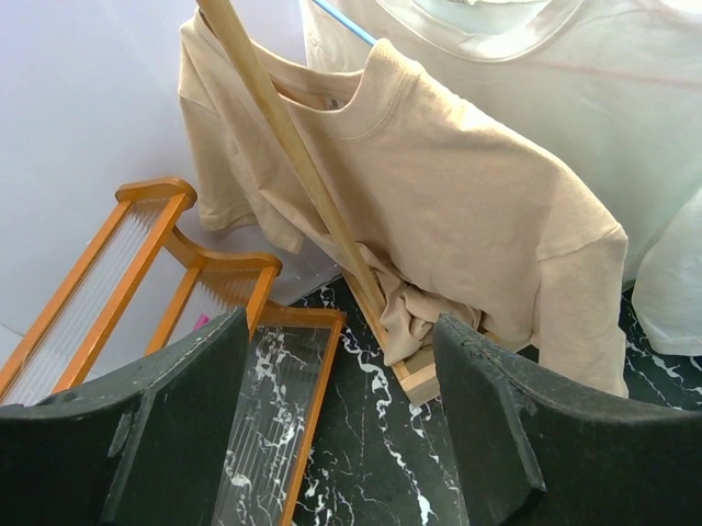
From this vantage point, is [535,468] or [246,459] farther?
[246,459]

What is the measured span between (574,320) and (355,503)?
35.7 centimetres

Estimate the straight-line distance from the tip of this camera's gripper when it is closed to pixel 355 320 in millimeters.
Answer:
496

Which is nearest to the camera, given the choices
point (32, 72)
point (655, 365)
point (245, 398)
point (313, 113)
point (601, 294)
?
point (601, 294)

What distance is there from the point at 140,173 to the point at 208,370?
0.48 m

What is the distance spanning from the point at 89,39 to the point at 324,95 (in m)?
0.27

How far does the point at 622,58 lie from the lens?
0.821ft

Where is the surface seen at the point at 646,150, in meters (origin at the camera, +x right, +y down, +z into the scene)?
(0.196, -0.075, 0.275)

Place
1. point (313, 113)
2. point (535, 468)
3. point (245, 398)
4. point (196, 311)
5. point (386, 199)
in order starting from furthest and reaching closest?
point (245, 398) → point (196, 311) → point (386, 199) → point (313, 113) → point (535, 468)

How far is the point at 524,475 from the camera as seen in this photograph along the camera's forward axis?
2.85 inches

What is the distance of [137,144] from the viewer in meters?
0.50

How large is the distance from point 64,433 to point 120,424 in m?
0.01

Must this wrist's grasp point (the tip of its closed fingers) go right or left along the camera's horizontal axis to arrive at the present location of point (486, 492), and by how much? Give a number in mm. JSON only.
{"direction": "right", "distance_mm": 33}

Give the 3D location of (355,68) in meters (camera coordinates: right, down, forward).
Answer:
(0.012, -0.191, 0.414)

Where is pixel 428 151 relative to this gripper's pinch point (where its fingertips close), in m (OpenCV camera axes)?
(0.054, -0.089, 0.114)

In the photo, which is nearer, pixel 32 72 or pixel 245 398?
pixel 32 72

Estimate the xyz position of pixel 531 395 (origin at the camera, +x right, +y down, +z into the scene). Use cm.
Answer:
(3.4, 2.3, 7.6)

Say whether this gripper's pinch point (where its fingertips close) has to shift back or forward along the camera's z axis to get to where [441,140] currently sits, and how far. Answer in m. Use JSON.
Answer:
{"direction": "forward", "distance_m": 0.097}

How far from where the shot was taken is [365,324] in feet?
2.06

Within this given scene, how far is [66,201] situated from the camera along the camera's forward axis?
1.683 ft

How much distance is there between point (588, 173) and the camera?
33.0 cm

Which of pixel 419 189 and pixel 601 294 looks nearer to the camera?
pixel 601 294

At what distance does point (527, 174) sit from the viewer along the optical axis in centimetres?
22.2

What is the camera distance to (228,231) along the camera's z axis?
1.980 ft

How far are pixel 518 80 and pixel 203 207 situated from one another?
40.3 cm

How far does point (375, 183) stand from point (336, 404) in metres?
0.34

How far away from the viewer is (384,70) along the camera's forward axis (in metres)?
0.24
